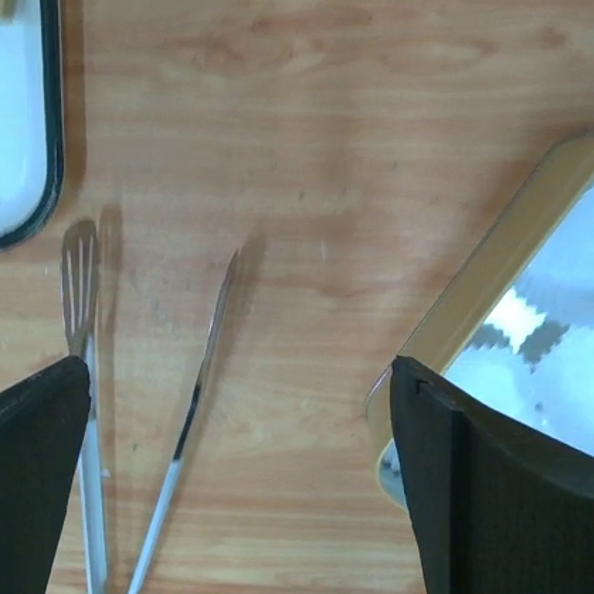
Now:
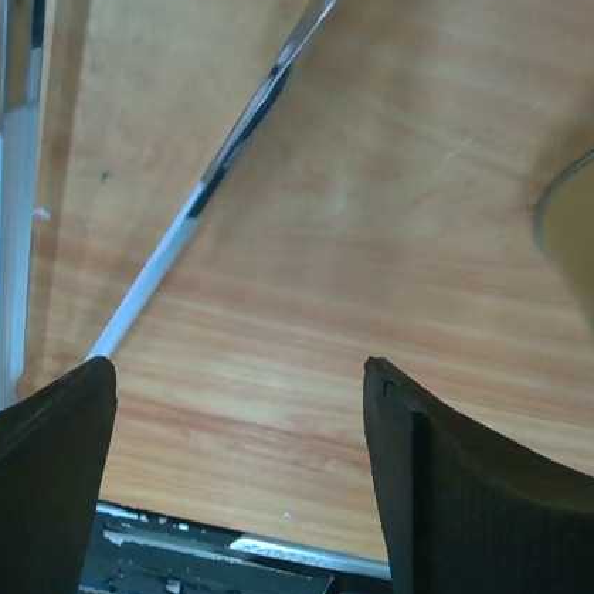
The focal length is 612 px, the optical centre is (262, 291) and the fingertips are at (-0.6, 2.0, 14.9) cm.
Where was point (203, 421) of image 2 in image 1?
[223, 590]
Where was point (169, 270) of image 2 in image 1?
[175, 492]
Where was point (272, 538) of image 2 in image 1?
out of view
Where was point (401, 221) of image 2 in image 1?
[295, 438]
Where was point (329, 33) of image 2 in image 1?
[226, 357]
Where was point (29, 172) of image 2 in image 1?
[96, 452]
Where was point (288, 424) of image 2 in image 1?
[277, 582]
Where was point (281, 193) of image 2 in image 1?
[227, 436]
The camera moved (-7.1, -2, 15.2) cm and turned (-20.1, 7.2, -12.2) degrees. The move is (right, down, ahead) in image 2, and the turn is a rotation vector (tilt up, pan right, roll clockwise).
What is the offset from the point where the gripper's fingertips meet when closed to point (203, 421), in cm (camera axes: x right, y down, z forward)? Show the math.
Match in image 1: (223, 590)
Lens distortion: small
Without the rotation = (223, 590) rotated by (20.1, -7.2, 12.2) degrees = (116, 338)
Parallax in x = 116 − 203 = -87 px
Pixels from centre = 116 − 262 = -146 px
Depth = (focal length × move right − pixels from centre × move ahead) / parallax = (612 × (-7.1) − (-146) × 15.2) / (-87) = (-4345.2 − (-2219.2)) / (-87) = -2126 / (-87) = 24.4 cm
Right of the camera = (x − centre x) × depth / focal length = (203 − 262) × 24.4 / 612 = -2.4 cm
Down from the camera = (y − centre y) × depth / focal length = (421 − 291) × 24.4 / 612 = 5.2 cm
From the fingertips = (right, down, depth) − fingertips = (-2.4, 5.2, 24.4) − (-0.6, 2.0, 14.9) = (-1.8, 3.2, 9.5) cm
Is that point where the fingertips would close? no
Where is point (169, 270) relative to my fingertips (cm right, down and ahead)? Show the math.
Match in image 1: (175, 492)
Lens distortion: small
Without the rotation = (175, 492) rotated by (20.1, -7.2, 12.2) degrees = (83, 244)
Parallax in x = 83 − 169 = -86 px
Pixels from centre = 83 − 262 = -179 px
Depth = (focal length × move right − pixels from centre × move ahead) / parallax = (612 × (-7.1) − (-179) × 15.2) / (-86) = (-4345.2 − (-2720.8)) / (-86) = -1624.4 / (-86) = 18.9 cm
Right of the camera = (x − centre x) × depth / focal length = (169 − 262) × 18.9 / 612 = -2.9 cm
Down from the camera = (y − centre y) × depth / focal length = (270 − 291) × 18.9 / 612 = -0.6 cm
From the fingertips = (right, down, depth) − fingertips = (-2.9, -0.6, 18.9) − (-0.6, 2.0, 14.9) = (-2.3, -2.6, 4.0) cm
Is that point where the fingertips would close? no
